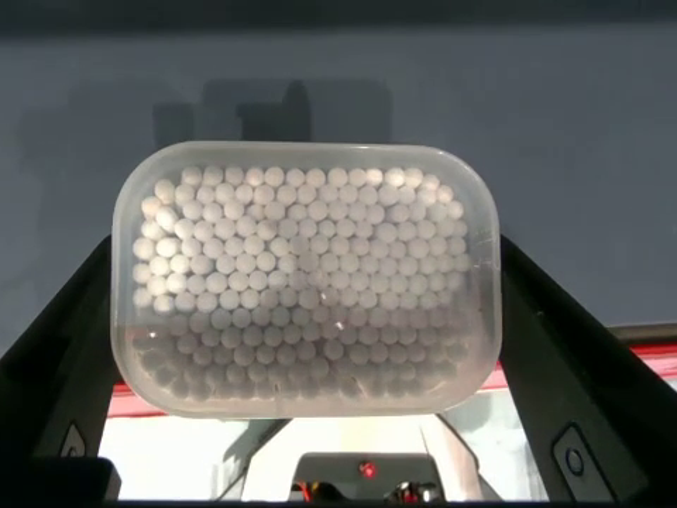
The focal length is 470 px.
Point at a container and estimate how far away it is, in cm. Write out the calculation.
Position in the image: (306, 253)
Edge pixels: (112, 280), (499, 280)
Apparent size = 499 - 112 = 387 px
True size: about 8.9 cm
Depth = focal length * true size / apparent size = 470 * 8.9 / 387 = 10.8 cm
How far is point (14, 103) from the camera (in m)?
0.18
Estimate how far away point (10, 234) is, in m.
0.18
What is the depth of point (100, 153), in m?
0.18
